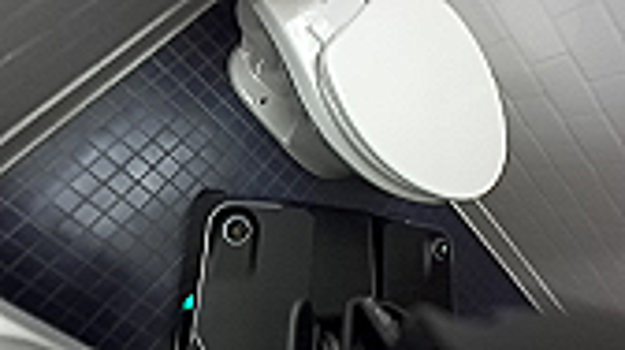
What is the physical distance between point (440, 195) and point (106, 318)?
2.714 ft

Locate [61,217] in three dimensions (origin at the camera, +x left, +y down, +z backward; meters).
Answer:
(0.588, 0.080, -0.795)

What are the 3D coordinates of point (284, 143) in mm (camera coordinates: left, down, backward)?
(70, -125, -1017)

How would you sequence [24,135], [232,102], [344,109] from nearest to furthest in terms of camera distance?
[344,109]
[24,135]
[232,102]

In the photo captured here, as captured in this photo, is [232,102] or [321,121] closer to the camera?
[321,121]

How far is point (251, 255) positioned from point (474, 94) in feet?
1.79

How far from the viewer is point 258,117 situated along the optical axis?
3.256ft

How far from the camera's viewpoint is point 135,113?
0.87 m

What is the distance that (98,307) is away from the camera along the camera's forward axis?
0.81m

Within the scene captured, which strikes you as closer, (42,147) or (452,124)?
(452,124)

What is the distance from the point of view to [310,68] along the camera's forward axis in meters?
0.59

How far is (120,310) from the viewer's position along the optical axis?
0.83 metres

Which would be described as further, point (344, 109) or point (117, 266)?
point (117, 266)

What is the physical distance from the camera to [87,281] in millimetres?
806

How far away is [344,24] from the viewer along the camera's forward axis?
586 mm

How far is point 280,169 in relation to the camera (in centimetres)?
102.6

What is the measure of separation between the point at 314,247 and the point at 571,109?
0.63 m

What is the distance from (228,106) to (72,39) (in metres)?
0.40

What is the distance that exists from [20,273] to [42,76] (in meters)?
0.45

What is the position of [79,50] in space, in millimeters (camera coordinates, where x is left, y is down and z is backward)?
(468, -276, -684)

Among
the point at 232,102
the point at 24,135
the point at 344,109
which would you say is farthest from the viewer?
the point at 232,102

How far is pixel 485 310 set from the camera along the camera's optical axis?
134.0cm

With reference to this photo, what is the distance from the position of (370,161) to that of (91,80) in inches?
27.17
